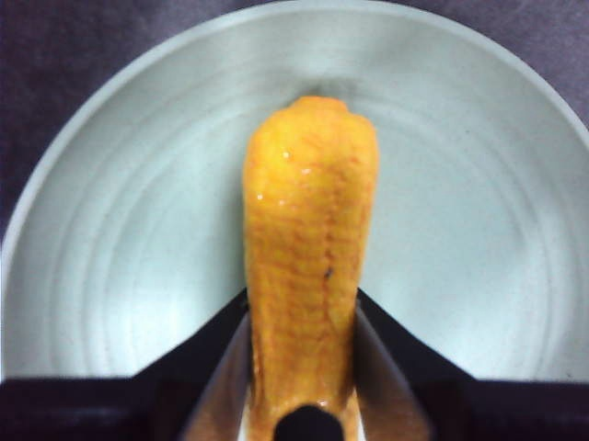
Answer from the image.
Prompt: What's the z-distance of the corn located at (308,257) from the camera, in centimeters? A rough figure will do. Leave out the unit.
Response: 11

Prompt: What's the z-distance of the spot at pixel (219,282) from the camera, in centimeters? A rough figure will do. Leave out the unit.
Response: 14

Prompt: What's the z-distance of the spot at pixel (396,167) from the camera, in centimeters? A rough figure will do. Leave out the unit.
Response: 15

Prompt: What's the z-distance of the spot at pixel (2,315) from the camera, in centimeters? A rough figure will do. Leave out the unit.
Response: 11

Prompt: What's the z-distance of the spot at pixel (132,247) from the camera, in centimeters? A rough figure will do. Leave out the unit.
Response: 13

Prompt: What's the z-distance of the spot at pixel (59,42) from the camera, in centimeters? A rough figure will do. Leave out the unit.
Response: 13

